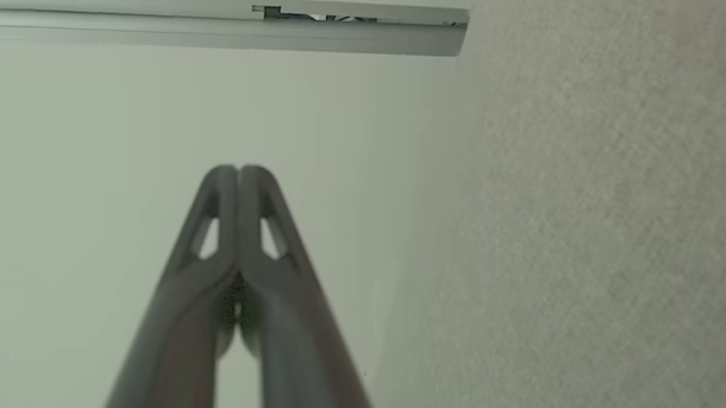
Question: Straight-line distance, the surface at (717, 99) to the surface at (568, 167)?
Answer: 0.081 m

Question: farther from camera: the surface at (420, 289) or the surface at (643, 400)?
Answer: The surface at (420, 289)

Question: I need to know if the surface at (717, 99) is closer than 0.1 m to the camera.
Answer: No

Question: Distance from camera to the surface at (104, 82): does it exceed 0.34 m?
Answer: Yes

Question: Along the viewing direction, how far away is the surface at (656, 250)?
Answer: 0.213 m

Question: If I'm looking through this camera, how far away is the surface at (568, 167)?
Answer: 0.265 m

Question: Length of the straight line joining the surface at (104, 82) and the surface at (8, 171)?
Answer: 0.217 m

